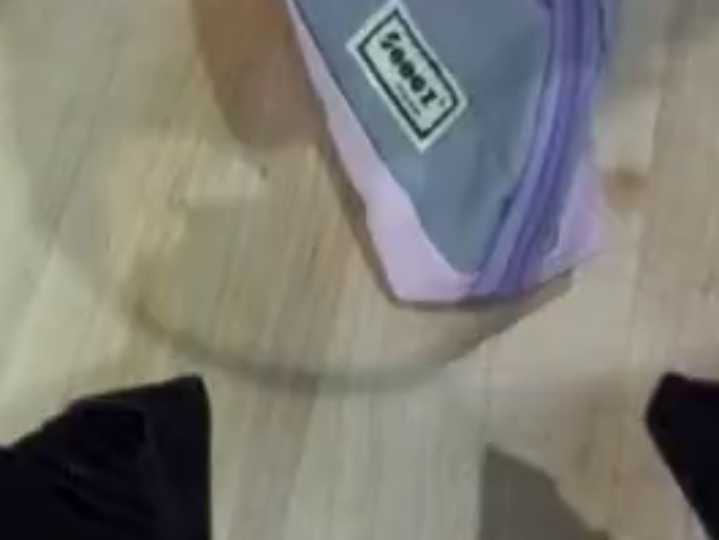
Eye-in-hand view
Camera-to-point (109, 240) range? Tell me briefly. It's 30.3 centimeters away.
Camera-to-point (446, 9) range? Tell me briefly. It's 28.1 centimeters away.
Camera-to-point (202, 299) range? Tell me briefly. It's 30.2 centimeters away.
